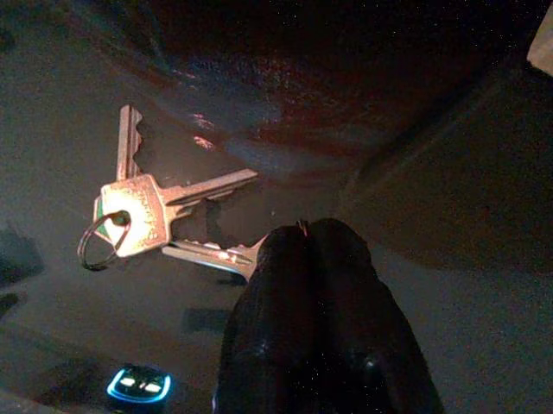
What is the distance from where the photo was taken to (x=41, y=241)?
0.14m

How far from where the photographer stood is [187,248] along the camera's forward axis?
0.12 m

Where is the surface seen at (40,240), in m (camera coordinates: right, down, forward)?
(-0.098, 0.016, 0.145)

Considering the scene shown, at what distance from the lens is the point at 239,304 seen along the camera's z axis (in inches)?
3.34

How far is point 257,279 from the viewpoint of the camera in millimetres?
76

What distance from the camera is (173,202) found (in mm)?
129

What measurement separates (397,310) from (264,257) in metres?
0.03

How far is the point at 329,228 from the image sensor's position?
8.7 centimetres

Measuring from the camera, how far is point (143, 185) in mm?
129

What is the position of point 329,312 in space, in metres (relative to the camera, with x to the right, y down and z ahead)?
(0.009, 0.019, 0.061)

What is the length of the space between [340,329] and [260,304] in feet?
0.05

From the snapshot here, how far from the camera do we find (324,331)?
0.192ft

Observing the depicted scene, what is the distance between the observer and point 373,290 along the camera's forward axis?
0.07 m

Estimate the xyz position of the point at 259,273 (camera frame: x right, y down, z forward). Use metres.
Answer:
(-0.004, 0.016, 0.078)
